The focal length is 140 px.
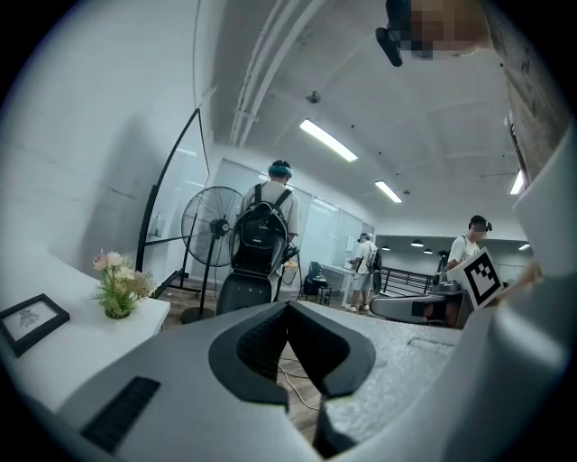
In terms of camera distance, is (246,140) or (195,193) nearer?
(195,193)

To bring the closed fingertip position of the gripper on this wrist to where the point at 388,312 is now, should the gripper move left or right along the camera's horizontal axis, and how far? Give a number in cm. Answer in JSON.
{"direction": "right", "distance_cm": 12.8}

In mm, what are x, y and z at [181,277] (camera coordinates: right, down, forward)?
(-1465, 606, 1546)

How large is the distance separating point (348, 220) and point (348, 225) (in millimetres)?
141

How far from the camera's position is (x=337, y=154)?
10.364ft

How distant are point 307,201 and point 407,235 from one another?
3662mm

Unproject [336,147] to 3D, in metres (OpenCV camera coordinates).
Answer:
(0.869, -1.552, 2.158)

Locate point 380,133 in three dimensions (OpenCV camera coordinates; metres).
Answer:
(2.063, -2.244, 2.302)

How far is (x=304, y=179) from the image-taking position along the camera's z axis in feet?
10.724

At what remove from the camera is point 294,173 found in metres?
3.138

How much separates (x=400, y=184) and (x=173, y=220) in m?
5.636

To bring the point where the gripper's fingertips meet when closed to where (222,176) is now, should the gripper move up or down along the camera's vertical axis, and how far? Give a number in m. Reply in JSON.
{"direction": "up", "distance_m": 1.167}

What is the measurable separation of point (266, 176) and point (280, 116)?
1.346 m

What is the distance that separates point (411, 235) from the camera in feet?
11.910

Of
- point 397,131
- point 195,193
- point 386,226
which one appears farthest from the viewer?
point 386,226

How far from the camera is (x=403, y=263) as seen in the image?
14.545 ft

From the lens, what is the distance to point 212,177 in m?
2.306

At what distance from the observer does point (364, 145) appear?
9.143 ft

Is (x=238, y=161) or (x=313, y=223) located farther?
(x=313, y=223)

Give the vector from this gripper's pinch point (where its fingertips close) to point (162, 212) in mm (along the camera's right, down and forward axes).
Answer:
(-815, -187, 579)

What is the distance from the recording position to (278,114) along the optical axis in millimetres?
2320

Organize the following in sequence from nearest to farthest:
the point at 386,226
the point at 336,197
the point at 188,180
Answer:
1. the point at 188,180
2. the point at 336,197
3. the point at 386,226

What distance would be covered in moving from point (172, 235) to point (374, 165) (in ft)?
14.459

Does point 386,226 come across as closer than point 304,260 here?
No

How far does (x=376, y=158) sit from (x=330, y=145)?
190.4 centimetres

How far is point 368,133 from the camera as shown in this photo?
2.420m

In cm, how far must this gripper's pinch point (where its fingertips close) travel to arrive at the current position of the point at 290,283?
307.1
